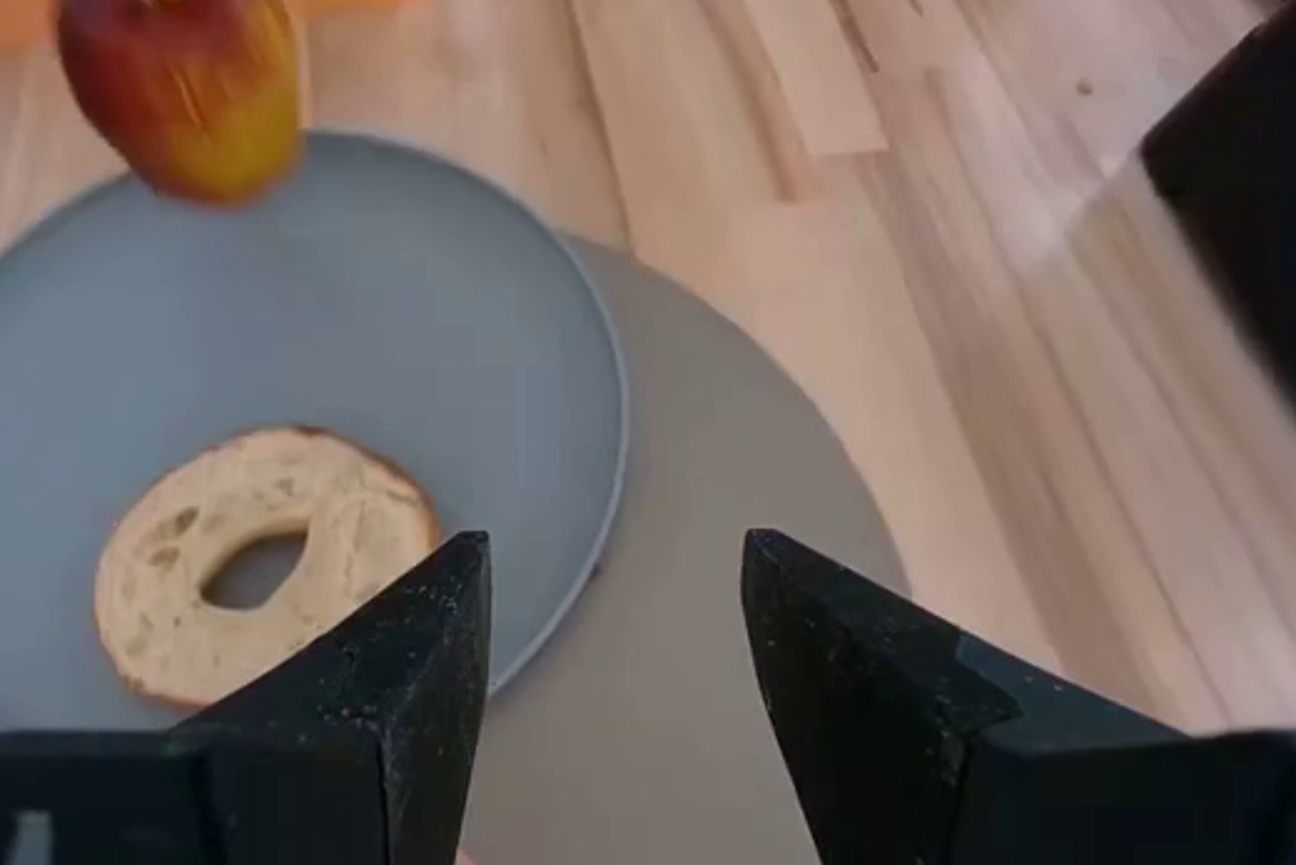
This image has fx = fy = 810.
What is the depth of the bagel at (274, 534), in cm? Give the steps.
True size ≈ 10.3 cm
Opposite edges: (105, 647), (385, 461)
Apparent size = √((385 - 105)² + (647 - 461)²) = 336 px
Depth = focal length · true size / apparent size = 810 · 10.3 / 336 = 24.8 cm
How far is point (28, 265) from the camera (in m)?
0.328
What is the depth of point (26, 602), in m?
0.264
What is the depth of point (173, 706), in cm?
24.8
